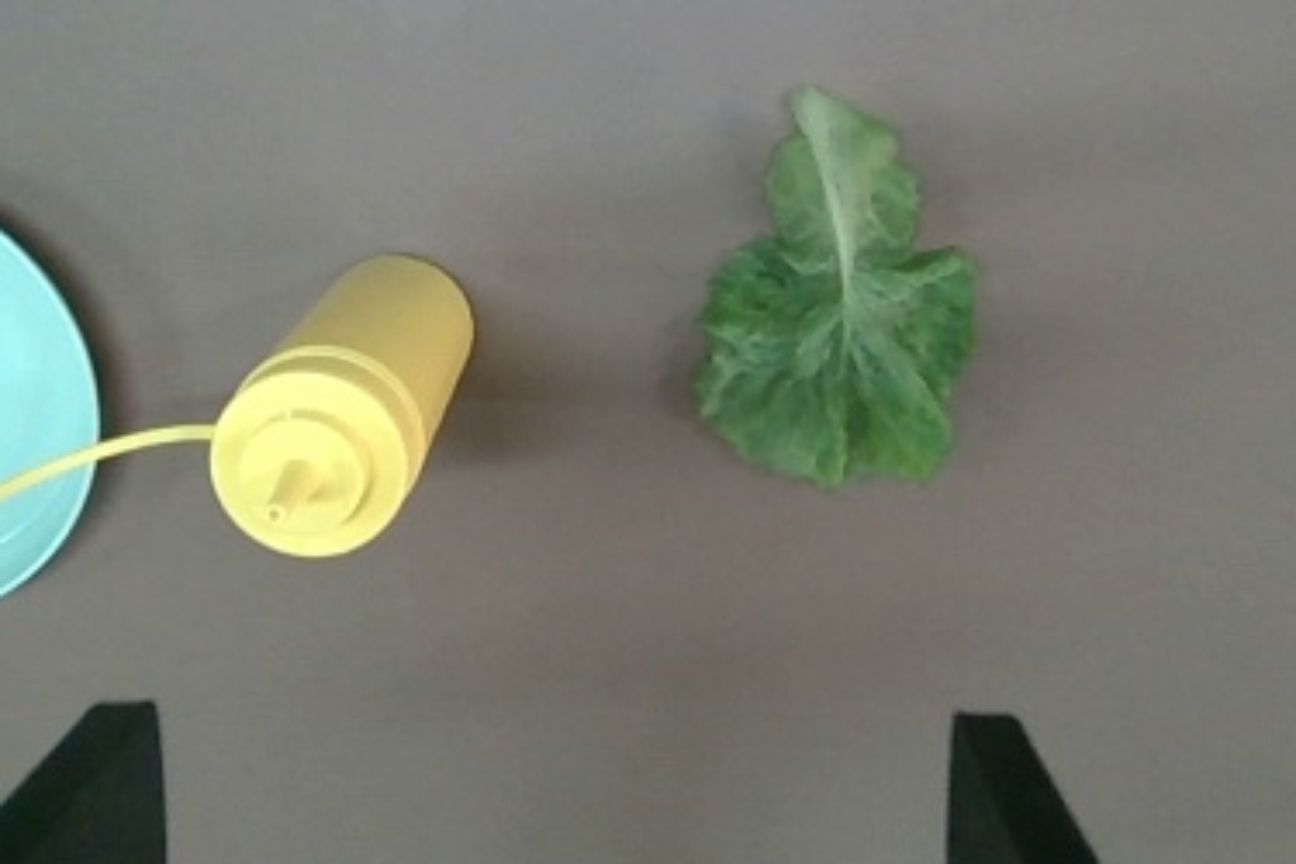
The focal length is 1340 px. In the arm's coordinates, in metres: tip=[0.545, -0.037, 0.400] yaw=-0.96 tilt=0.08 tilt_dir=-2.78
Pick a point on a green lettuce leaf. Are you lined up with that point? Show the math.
Green lettuce leaf: pixel (838, 333)
Where the gripper would land: (640, 213)
Gap right in the picture ≈ 0.082 m
Gap up in the picture ≈ -0.047 m
Picture right, in the arm's axes = (cos(yaw), sin(yaw)) = (cos(-0.96), sin(-0.96)) = (0.574, -0.819)
Picture up, in the arm's axes = (-sin(yaw), cos(yaw)) = (0.819, 0.574)
Move = gap right * picture right + gap up * picture up = 0.082 * (0.574, -0.819) + (-0.047) * (0.819, 0.574) = (0.009, -0.094) m
New position = tip + move = (0.545, -0.037) + (0.009, -0.094) = (0.554, -0.131) m
Length of the move = sqrt(0.009^2 + (-0.094)^2) = 0.094 m
Lined up (within 0.02 m)? 0.094 >= 0.02, so no
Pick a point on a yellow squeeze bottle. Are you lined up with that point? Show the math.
Yellow squeeze bottle: pixel (323, 437)
Where the gripper would land: (640, 213)
Gap right in the picture ≈ -0.091 m
Gap up in the picture ≈ -0.039 m
Picture right, in the arm's axes = (cos(yaw), sin(yaw)) = (cos(-0.96), sin(-0.96)) = (0.574, -0.819)
Picture up, in the arm's axes = (-sin(yaw), cos(yaw)) = (0.819, 0.574)
Move = gap right * picture right + gap up * picture up = -0.091 * (0.574, -0.819) + (-0.039) * (0.819, 0.574) = (-0.084, 0.052) m
New position = tip + move = (0.545, -0.037) + (-0.084, 0.052) = (0.461, 0.015) m
Length of the move = sqrt((-0.084)^2 + 0.052^2) = 0.099 m
Lined up (within 0.02 m)? 0.099 >= 0.02, so no
